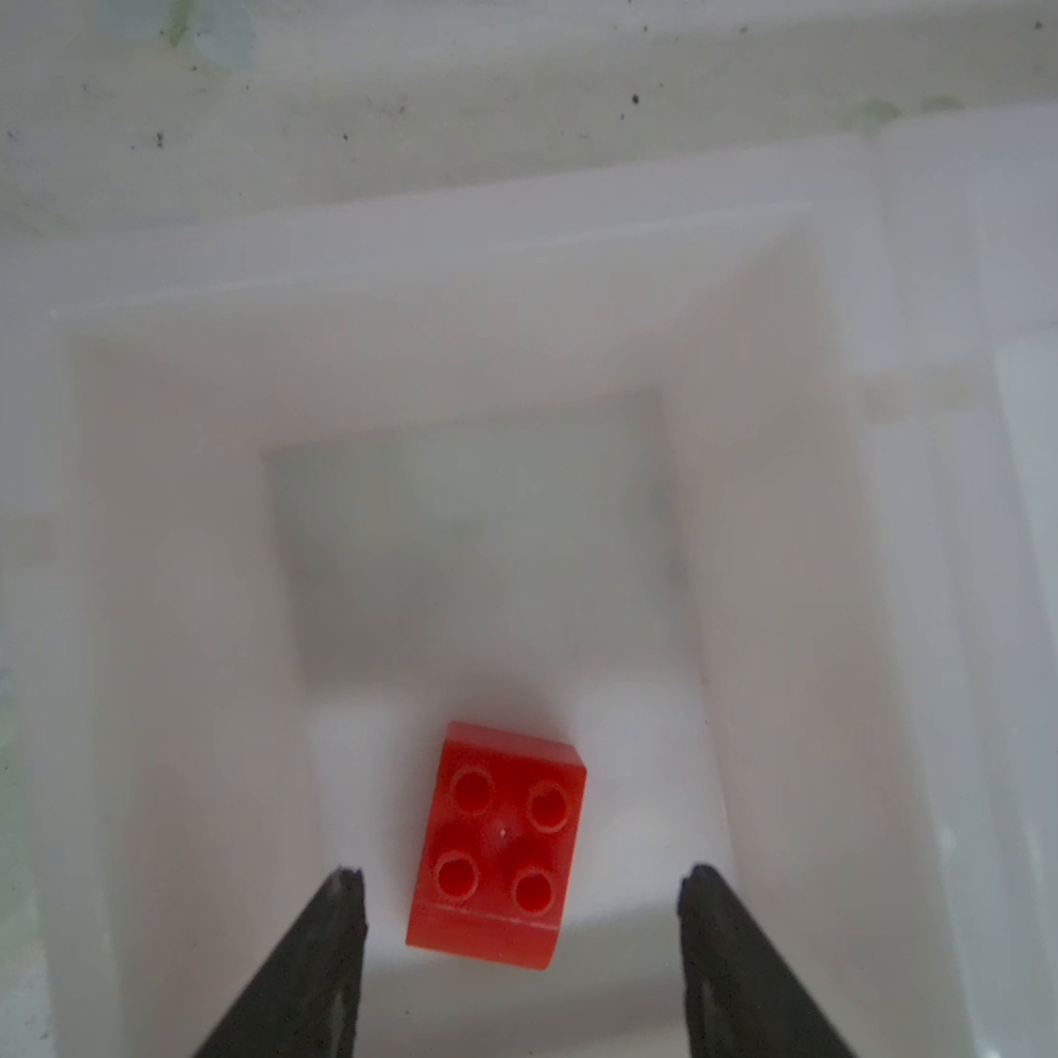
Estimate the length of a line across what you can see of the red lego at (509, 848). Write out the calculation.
Physical size ≈ 3.1 cm
Endpoints: (426, 832), (571, 860)
Size in pixels = √((571 − 426)² + (860 − 832)²) = 148 px
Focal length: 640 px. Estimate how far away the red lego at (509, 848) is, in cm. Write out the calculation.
Depth = focal length × physical size / size in pixels = 640 × 3.1 / 148 = 13.4 cm
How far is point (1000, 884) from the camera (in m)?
0.086
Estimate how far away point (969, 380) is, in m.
0.088
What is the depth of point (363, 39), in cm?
16.6
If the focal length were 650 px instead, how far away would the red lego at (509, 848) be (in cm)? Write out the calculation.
Depth = focal length × physical size / size in pixels = 650 × 3.1 / 148 = 13.6 cm
